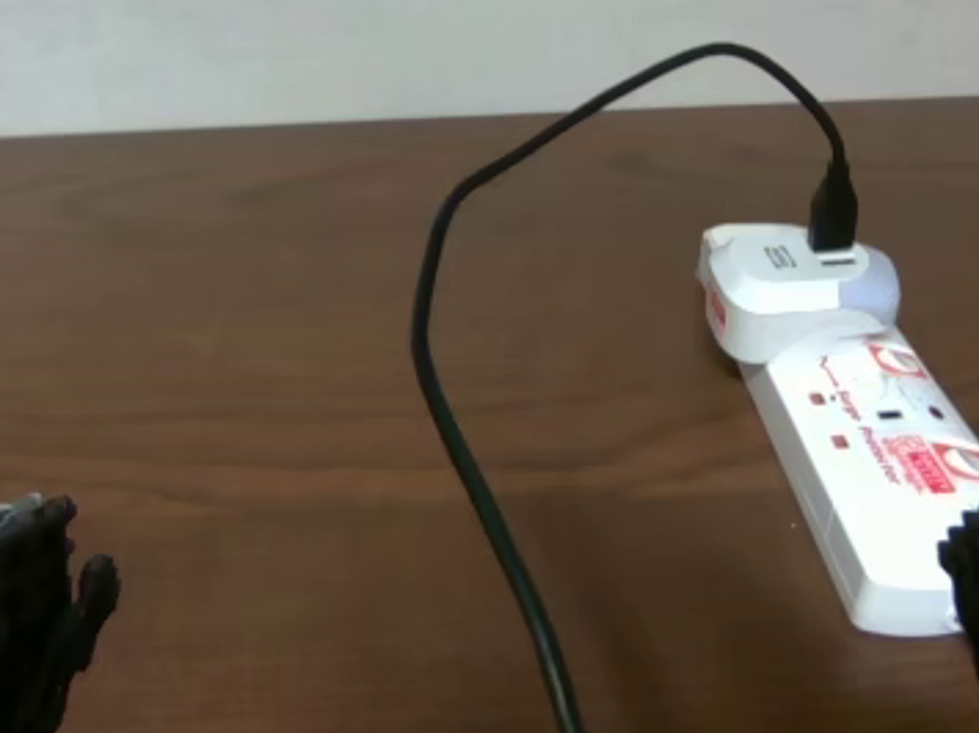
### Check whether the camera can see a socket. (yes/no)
Yes

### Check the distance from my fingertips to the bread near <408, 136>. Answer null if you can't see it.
null

